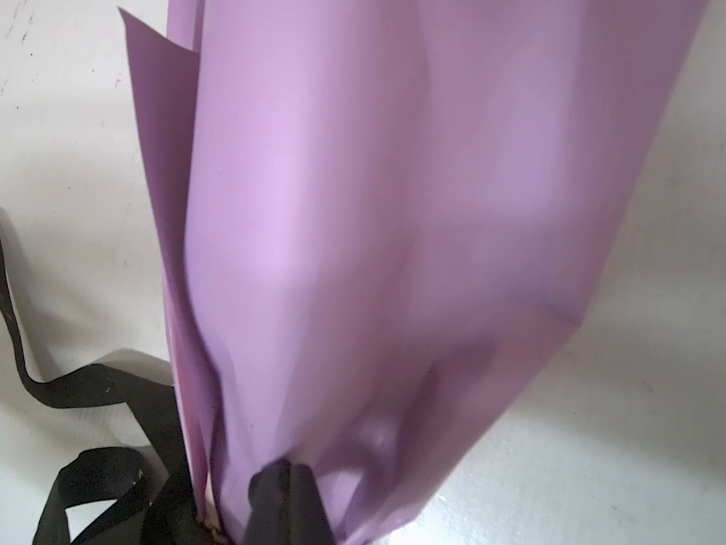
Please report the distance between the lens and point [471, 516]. Roughly 16.6 cm
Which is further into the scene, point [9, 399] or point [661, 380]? Point [9, 399]
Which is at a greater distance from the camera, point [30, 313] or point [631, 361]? Point [30, 313]
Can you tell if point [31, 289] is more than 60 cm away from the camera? No
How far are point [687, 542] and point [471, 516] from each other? Roughly 5.9 cm
